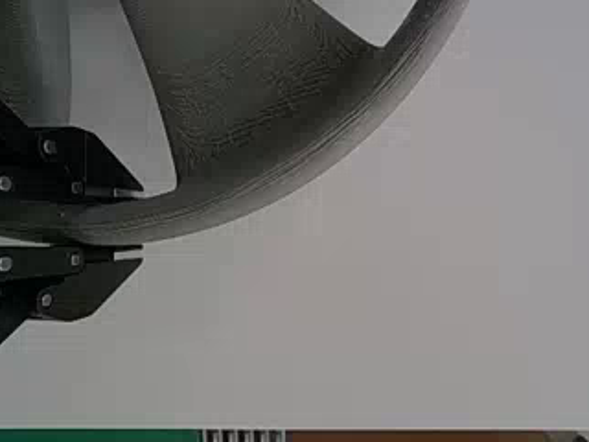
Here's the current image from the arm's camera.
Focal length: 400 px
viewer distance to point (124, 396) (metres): 0.267
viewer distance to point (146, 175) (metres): 0.243
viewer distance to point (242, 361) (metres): 0.263
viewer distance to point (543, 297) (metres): 0.255
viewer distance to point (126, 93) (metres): 0.237
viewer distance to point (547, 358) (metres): 0.261
